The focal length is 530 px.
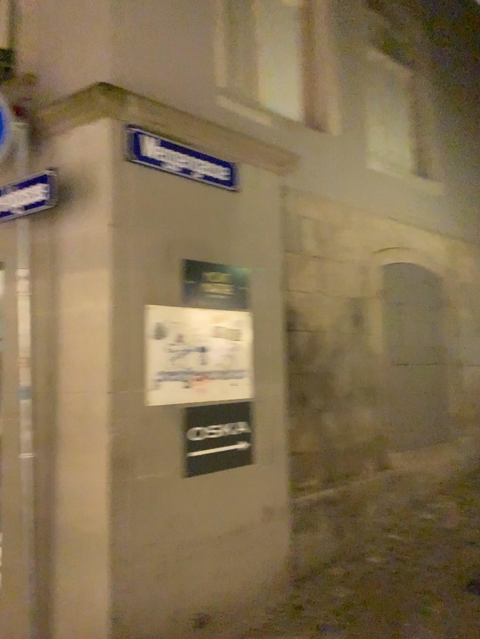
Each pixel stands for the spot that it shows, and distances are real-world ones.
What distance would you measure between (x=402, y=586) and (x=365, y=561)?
0.36m

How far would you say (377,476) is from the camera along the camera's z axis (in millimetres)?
4410

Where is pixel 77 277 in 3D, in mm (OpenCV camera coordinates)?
(-935, -206, 3094)

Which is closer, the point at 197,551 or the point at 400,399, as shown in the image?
the point at 197,551

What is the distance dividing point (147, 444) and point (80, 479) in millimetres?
444

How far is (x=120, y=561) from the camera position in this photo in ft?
9.06

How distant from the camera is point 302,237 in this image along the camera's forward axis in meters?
4.03

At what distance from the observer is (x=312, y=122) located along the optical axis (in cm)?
464

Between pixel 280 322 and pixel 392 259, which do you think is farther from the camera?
pixel 392 259

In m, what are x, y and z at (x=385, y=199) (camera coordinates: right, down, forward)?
(1.33, -1.03, 4.86)

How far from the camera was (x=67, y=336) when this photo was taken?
3.10m

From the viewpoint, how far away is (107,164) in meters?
2.94

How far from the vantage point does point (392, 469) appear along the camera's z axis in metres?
4.55

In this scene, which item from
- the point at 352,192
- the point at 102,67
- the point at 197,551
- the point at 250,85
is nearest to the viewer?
the point at 197,551

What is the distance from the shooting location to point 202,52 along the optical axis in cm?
350

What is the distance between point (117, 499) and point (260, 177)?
2.23 meters

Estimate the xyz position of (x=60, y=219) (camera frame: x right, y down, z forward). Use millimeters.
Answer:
(-1072, -558, 3203)

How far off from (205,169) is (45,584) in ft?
8.83

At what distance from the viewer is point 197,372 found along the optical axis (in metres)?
3.17

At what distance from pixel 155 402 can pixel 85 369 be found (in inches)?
17.2

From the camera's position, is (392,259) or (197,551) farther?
(392,259)

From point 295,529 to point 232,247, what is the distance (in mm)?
1957

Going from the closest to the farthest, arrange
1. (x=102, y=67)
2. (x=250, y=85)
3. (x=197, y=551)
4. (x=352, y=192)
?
1. (x=197, y=551)
2. (x=102, y=67)
3. (x=250, y=85)
4. (x=352, y=192)
